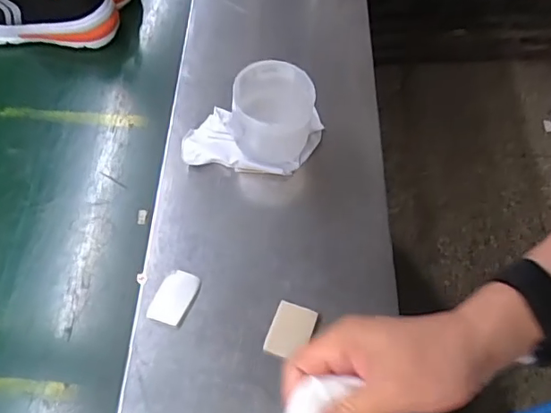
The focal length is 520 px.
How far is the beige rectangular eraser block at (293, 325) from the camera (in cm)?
52.2
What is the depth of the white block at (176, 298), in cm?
53.6
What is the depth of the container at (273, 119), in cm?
61.6
